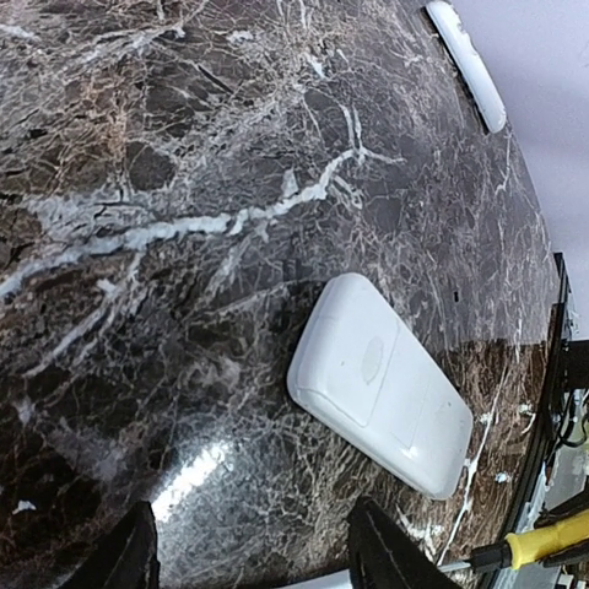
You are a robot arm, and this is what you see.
Does the direction the gripper faces take it within 2in of the screwdriver? (Y/N)
N
how far ahead along the gripper direction is the screwdriver
~0.7in
